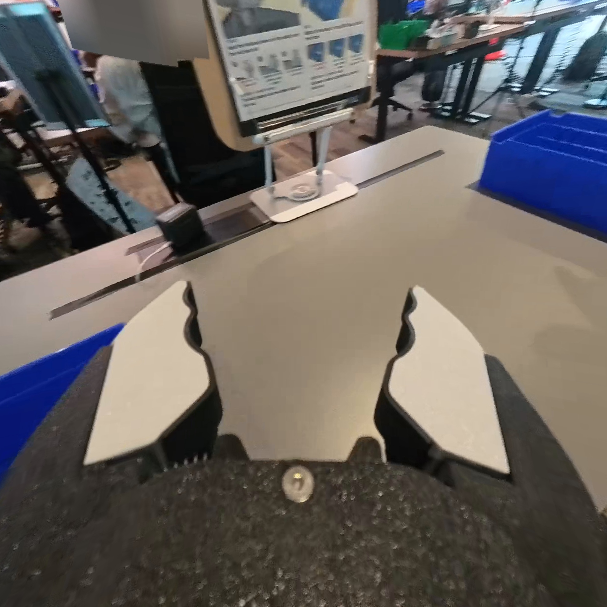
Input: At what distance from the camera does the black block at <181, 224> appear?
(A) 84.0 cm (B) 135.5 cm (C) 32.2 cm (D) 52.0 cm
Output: D
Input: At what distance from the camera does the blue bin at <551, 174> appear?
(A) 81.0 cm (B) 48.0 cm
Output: B
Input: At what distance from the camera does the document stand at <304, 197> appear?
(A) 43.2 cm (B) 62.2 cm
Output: B
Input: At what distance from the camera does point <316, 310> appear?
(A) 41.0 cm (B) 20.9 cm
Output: A
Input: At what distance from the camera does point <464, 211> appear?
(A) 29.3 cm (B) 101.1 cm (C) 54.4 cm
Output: C
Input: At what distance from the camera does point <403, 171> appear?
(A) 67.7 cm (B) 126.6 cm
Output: A
